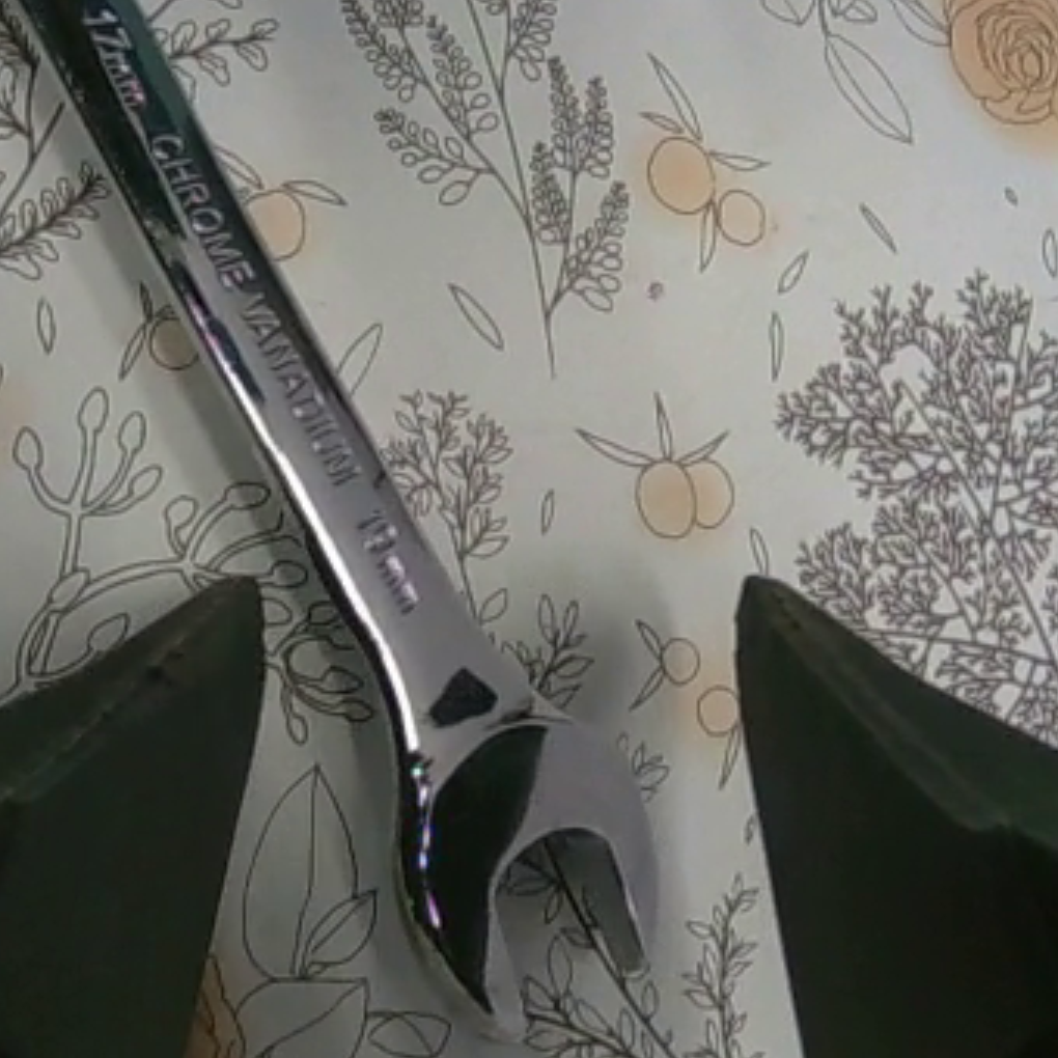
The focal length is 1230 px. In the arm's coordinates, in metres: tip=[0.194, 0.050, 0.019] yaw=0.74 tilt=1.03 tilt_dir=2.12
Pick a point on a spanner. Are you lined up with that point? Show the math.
Spanner: pixel (508, 779)
Spot straight below the gripper: (489, 609)
Gap right in the picture ≈ 0.002 m
Gap up in the picture ≈ -0.020 m
Picture right, in the arm's axes = (cos(yaw), sin(yaw)) = (cos(0.74), sin(0.74)) = (0.738, 0.674)
Picture up, in the arm's axes = (-sin(yaw), cos(yaw)) = (-0.674, 0.738)
Move = gap right · picture right + gap up · picture up = 0.002 · (0.738, 0.674) + (-0.020) · (-0.674, 0.738) = (0.015, -0.013) m
New position = tip + move = (0.194, 0.050) + (0.015, -0.013) = (0.209, 0.037) m
Length of the move = √(0.015² + (-0.013)²) = 0.01985 m
Lined up (within 0.02 m)? 0.01985 < 0.02, so yes
